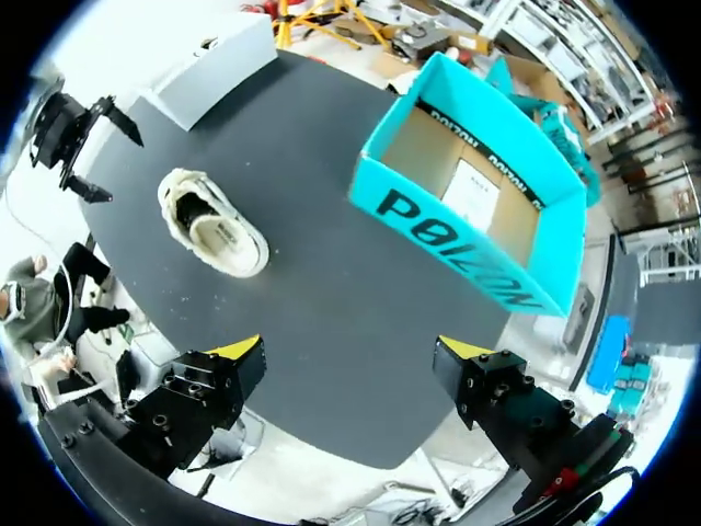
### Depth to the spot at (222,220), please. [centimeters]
30.0 cm

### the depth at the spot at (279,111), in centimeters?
37.9 cm

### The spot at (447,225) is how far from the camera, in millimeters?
260 mm

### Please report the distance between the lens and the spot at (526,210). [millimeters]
416 mm

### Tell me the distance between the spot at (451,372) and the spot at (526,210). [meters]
0.514 m

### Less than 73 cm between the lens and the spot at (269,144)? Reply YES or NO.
YES

